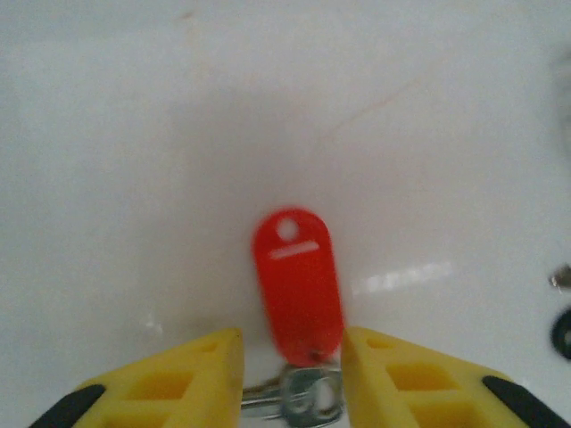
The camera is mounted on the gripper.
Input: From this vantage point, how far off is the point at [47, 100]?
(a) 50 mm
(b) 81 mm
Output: b
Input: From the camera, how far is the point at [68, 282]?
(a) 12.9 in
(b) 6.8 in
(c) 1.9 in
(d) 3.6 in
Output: d
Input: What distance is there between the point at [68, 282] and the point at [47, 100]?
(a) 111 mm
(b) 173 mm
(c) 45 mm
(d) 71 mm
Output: c
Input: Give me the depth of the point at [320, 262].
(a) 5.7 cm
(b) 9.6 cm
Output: b
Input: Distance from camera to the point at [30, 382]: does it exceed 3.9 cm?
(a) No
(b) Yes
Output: b
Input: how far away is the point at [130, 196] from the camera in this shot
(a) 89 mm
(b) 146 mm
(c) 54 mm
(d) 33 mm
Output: a
